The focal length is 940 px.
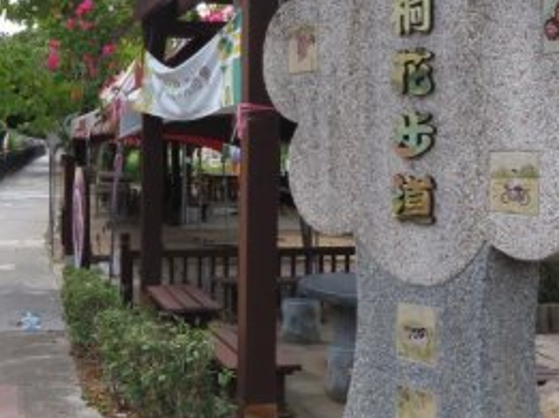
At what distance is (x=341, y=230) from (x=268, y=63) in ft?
3.36

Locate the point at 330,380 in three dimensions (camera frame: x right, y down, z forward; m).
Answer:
(0.38, 1.30, 7.47)

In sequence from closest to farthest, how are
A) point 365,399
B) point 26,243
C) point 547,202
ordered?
point 547,202
point 365,399
point 26,243

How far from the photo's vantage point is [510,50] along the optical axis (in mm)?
3808

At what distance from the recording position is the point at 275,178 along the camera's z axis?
18.2 feet

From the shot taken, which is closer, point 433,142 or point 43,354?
point 433,142

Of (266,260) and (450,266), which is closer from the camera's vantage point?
(450,266)

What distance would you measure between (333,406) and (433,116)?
368cm

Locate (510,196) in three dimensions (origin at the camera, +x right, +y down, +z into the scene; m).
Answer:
(0.88, -0.06, 3.80)

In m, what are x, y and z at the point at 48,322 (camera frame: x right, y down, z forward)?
(-2.53, 1.25, 10.20)

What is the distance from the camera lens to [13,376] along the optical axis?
7708 millimetres

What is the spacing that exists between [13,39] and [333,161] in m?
16.7

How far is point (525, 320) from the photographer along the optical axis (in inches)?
161

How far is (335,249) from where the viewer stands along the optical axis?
425 inches

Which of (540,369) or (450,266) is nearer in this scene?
(450,266)

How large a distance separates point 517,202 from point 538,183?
0.13 m

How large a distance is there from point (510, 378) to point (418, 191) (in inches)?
32.8

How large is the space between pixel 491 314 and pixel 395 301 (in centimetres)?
49

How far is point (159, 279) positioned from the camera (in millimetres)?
9112

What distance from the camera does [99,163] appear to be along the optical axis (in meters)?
25.4

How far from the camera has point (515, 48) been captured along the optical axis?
12.4 ft

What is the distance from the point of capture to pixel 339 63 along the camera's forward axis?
15.2 feet

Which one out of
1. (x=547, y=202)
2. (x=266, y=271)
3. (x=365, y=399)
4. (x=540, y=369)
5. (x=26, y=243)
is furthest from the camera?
(x=26, y=243)
